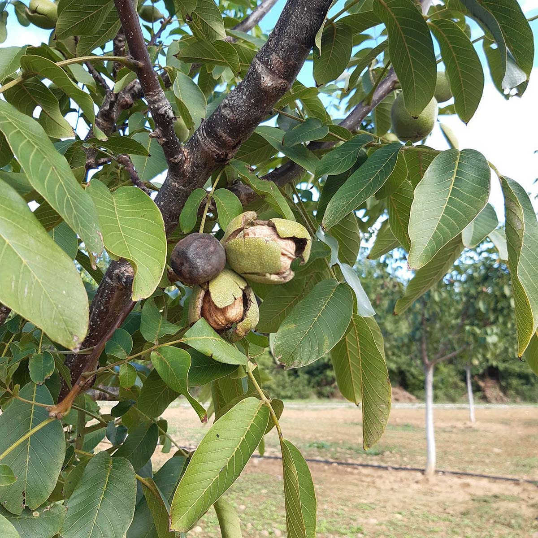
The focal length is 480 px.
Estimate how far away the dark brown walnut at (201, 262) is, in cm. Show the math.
Endpoints: (169, 259), (226, 259)
Actual size ≈ 8.0 cm
Apparent size = 226 - 169 = 57 px
Distance from the camera = focal length * actual size / apparent size = 480 * 8.0 / 57 = 67.4 cm
